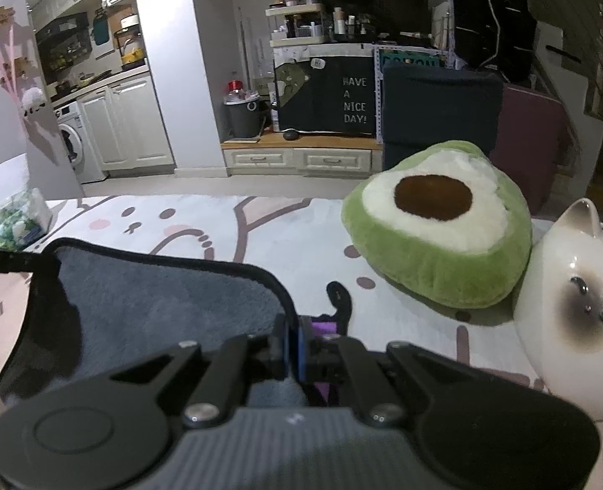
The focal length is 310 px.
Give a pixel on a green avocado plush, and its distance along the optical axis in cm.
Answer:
(437, 222), 21.7 cm

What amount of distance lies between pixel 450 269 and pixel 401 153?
2.698 ft

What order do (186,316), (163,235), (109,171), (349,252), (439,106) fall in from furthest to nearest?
(109,171) → (439,106) → (163,235) → (349,252) → (186,316)

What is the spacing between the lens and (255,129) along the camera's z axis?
6.551ft

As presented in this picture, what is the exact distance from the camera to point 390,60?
145.5cm

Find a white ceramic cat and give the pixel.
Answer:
[575, 302]

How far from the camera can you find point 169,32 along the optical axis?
1.508m

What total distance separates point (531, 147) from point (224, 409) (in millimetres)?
1824

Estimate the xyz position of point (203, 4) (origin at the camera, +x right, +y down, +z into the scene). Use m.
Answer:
(-0.605, -1.531, 1.466)

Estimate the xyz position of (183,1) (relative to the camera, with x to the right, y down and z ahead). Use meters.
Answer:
(-0.705, -1.490, 1.362)

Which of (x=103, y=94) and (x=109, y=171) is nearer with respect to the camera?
(x=103, y=94)

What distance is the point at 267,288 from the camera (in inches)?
6.22

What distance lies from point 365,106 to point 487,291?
176.0cm

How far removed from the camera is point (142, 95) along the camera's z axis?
6.108 ft

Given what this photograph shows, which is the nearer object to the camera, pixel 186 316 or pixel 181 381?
pixel 181 381

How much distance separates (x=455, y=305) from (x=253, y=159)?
1.968 meters

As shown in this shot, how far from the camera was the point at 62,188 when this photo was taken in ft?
3.026

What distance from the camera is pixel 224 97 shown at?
1.931 m

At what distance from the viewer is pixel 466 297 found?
206 mm
